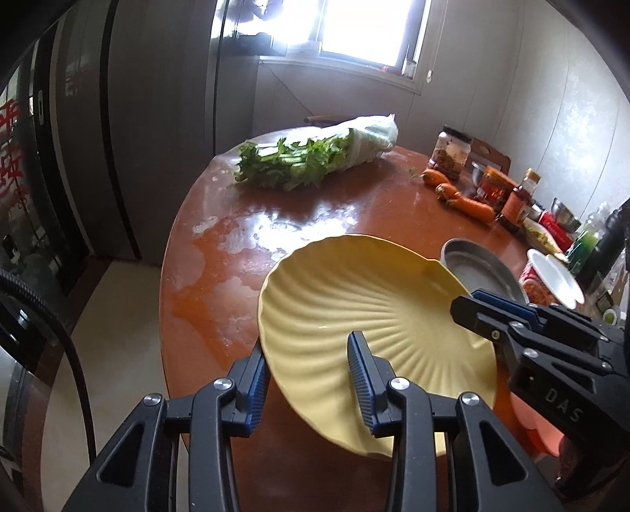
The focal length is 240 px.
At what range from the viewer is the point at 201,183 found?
0.287 meters

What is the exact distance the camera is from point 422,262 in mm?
166

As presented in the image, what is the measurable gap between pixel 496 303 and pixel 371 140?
0.338m

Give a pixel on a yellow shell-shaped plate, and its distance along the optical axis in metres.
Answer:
[354, 307], 0.151 metres

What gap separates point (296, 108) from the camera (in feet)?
3.651

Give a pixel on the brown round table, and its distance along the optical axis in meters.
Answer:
[315, 205], 0.287 meters

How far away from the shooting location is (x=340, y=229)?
25.9cm

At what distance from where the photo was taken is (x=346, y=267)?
0.165 meters

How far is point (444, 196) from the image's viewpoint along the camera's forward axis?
1.239ft

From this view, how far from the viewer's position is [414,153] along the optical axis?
2.186 feet

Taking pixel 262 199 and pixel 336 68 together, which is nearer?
pixel 262 199

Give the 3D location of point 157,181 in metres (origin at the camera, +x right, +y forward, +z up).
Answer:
(-0.611, 0.757, 0.369)

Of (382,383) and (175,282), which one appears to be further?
(175,282)

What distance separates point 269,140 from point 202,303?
0.439 m

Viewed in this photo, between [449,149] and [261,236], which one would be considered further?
[449,149]

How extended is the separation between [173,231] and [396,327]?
8.63 inches

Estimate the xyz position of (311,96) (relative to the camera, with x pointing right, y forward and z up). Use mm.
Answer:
(-7, 1067, 986)

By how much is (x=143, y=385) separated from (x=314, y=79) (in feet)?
5.431

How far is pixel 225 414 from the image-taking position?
67 mm
